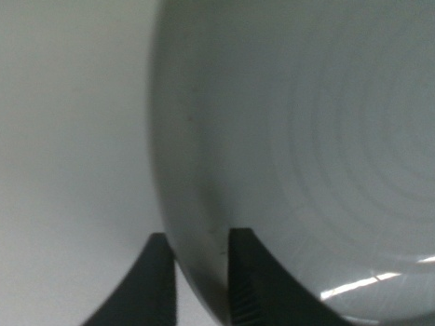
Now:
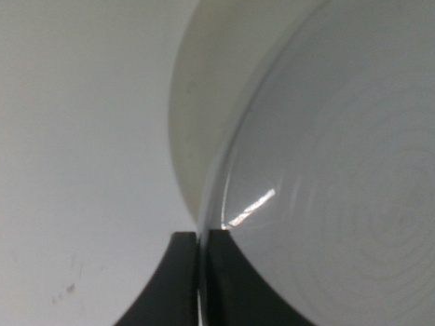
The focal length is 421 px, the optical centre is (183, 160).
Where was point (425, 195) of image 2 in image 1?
out of view
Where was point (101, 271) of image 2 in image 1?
out of view
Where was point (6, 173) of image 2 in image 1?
out of view
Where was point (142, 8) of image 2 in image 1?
out of view
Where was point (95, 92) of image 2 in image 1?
out of view
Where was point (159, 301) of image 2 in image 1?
on the gripper
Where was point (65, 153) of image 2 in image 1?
out of view
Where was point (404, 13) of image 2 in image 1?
out of view
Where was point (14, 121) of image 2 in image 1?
out of view
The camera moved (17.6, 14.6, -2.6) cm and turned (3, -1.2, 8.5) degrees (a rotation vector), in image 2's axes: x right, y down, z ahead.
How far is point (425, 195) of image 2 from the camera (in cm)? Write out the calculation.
Same point in image 1: out of view, so can't triangulate
Estimated depth ≈ 15.1 cm
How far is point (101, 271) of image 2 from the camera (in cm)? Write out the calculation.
Same point in image 1: out of view, so can't triangulate
Estimated depth ≈ 21.0 cm
